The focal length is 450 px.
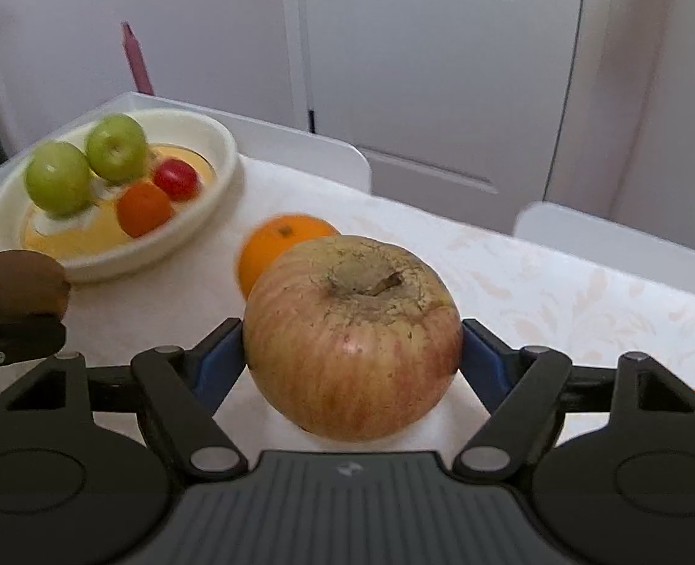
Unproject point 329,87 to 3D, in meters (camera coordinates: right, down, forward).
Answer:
(-0.056, -0.590, 1.310)

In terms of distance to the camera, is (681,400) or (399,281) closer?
(681,400)

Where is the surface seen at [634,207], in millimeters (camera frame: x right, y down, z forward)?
(570, -131, 778)

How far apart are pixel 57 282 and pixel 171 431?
0.486 ft

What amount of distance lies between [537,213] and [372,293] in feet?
0.58

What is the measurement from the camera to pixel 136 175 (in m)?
0.33

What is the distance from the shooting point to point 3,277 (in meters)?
0.16

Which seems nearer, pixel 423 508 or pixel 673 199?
pixel 423 508

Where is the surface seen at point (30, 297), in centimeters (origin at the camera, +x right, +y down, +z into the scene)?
(-13.4, 1.2, 16.2)

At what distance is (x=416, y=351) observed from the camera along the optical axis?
116 mm

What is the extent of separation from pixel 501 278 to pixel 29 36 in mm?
862

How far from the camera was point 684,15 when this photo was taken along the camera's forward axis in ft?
1.66

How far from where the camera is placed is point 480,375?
0.388 ft

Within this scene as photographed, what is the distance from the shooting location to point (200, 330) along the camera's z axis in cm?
24.5

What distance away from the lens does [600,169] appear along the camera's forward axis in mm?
1045

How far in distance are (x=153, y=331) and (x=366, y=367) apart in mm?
173

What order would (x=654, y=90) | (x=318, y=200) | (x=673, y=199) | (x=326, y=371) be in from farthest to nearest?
(x=654, y=90), (x=673, y=199), (x=318, y=200), (x=326, y=371)

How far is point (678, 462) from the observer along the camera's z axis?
0.167ft

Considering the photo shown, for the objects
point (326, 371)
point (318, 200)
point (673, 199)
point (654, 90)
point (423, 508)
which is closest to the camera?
point (423, 508)

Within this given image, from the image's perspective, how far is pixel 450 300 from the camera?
131 millimetres

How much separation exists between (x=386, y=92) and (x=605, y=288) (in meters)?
1.12

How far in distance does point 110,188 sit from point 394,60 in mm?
1020

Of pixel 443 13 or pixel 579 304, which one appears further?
pixel 443 13
